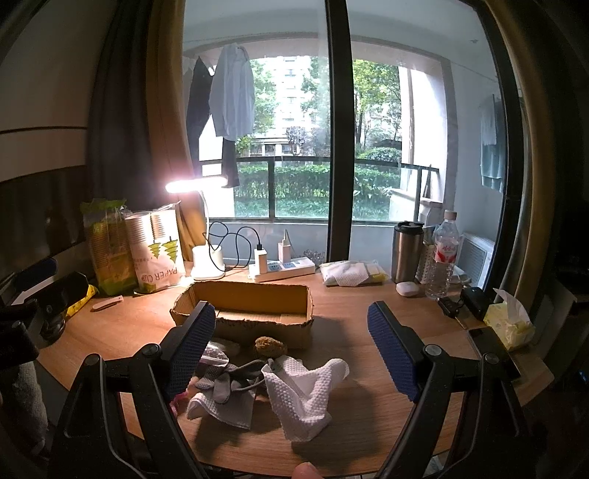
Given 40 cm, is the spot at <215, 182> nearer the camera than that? No.
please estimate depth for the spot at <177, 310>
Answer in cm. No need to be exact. 38 cm.
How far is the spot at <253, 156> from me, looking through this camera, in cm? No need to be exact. 79 cm.
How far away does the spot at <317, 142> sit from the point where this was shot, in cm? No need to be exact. 75 cm.
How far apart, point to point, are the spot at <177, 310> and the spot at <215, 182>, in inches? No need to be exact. 12 in.
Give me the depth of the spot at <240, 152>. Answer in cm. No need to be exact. 80 cm.
